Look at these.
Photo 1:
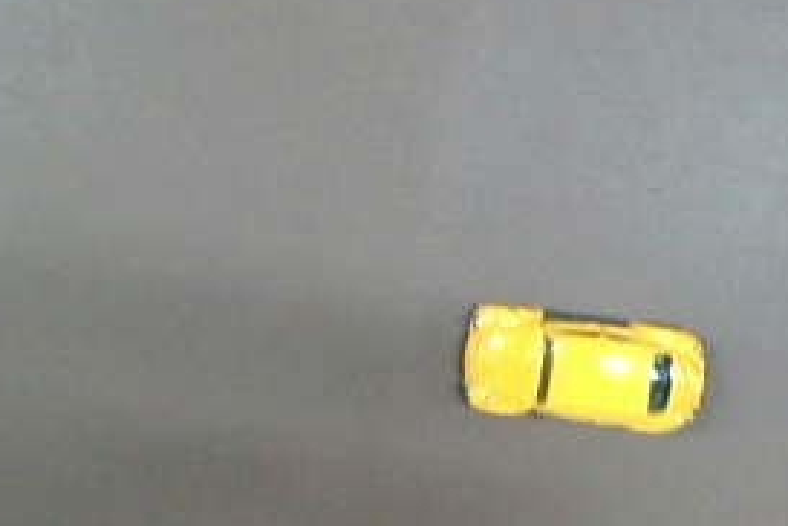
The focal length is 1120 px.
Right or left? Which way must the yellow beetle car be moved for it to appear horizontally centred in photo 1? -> Left
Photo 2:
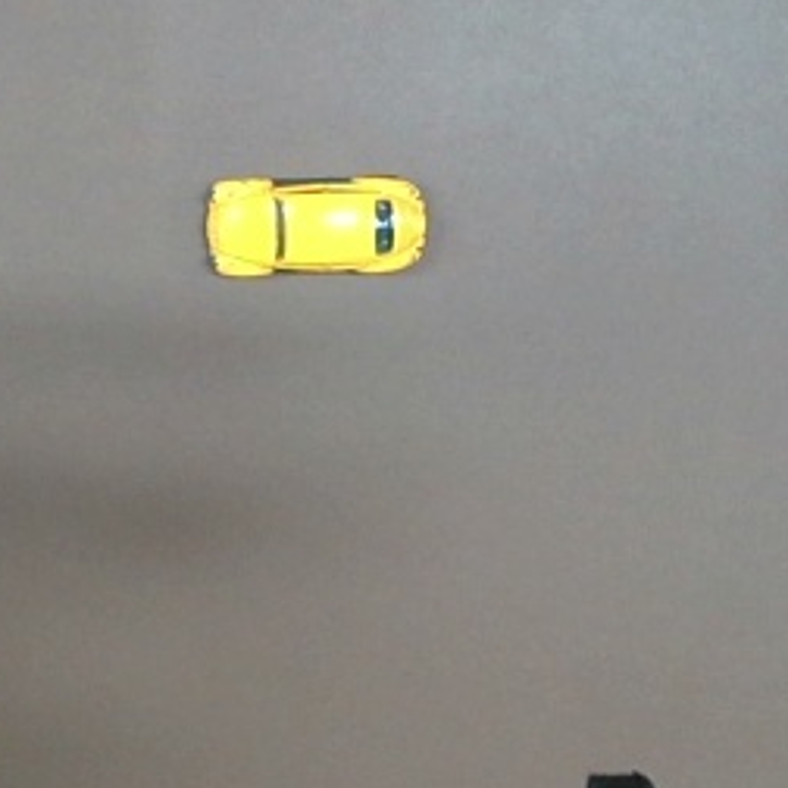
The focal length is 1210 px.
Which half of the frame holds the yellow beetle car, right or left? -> Left
